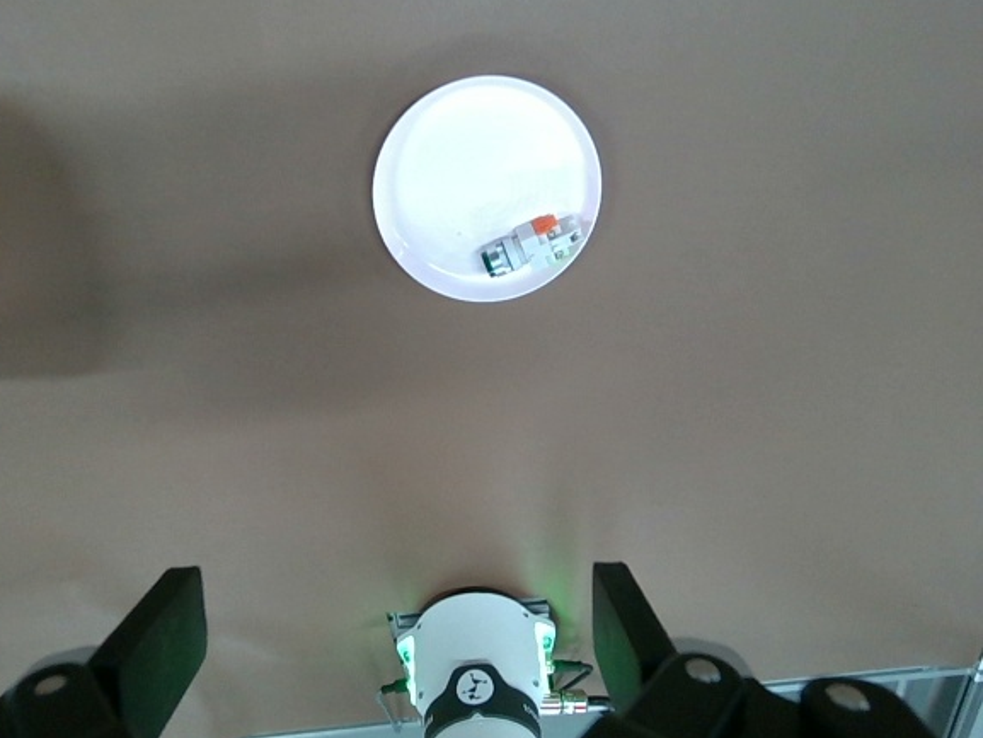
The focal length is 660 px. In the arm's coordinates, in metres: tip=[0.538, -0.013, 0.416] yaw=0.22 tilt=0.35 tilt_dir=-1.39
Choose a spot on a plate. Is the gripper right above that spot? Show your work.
Plate: at (489, 154)
Spot straight below the gripper: (428, 180)
Error right in the picture ~ 0.049 m
Error up in the picture ~ 0.020 m
Picture right, in the arm's axes = (cos(yaw), sin(yaw)) = (cos(0.22), sin(0.22)) = (0.976, 0.218)
Picture up, in the arm's axes = (-sin(yaw), cos(yaw)) = (-0.218, 0.976)
Move = error right * picture right + error up * picture up = 0.049 * (0.976, 0.218) + 0.020 * (-0.218, 0.976) = (0.043, 0.030) m
New position = tip + move = (0.538, -0.013) + (0.043, 0.030) = (0.581, 0.017) m
Length of the move = sqrt(0.043**2 + 0.030**2) = 0.052 m
Lined up (within 0.02 m)? 0.052 >= 0.02, so no
